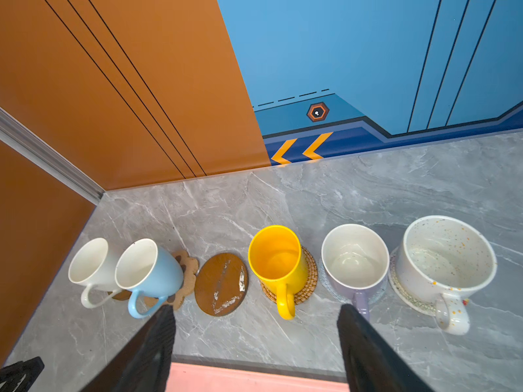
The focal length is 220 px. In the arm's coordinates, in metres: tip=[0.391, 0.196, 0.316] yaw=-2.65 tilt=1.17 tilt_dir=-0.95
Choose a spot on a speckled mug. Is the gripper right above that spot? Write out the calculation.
Speckled mug: at (445, 265)
Where the gripper would land: (321, 361)
Gap right in the image ≈ 0.204 m
Gap up in the image ≈ 0.104 m
Image right, in the arm's axes = (cos(yaw), sin(yaw)) = (cos(-2.65), sin(-2.65)) = (-0.882, -0.472)
Image up, in the arm's axes = (-sin(yaw), cos(yaw)) = (0.472, -0.882)
Move = gap right × image right + gap up × image up = 0.204 × (-0.882, -0.472) + 0.104 × (0.472, -0.882) = (-0.131, -0.188) m
Goal = tip + move = (0.391, 0.196) + (-0.131, -0.188) = (0.260, 0.008) m
Distance to move = √((-0.131)² + (-0.188)²) = 0.229 m
Lined up (within 0.02 m)? 0.229 ≥ 0.02, so no
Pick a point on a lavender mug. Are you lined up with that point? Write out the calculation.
Lavender mug: at (353, 261)
Where the gripper would land: (321, 361)
Gap right in the image ≈ 0.079 m
Gap up in the image ≈ 0.126 m
Image right, in the arm's axes = (cos(yaw), sin(yaw)) = (cos(-2.65), sin(-2.65)) = (-0.882, -0.472)
Image up, in the arm's axes = (-sin(yaw), cos(yaw)) = (0.472, -0.882)
Move = gap right × image right + gap up × image up = 0.079 × (-0.882, -0.472) + 0.126 × (0.472, -0.882) = (-0.010, -0.148) m
Goal = tip + move = (0.391, 0.196) + (-0.010, -0.148) = (0.381, 0.048) m
Distance to move = √((-0.010)² + (-0.148)²) = 0.148 m
Lined up (within 0.02 m)? 0.148 ≥ 0.02, so no
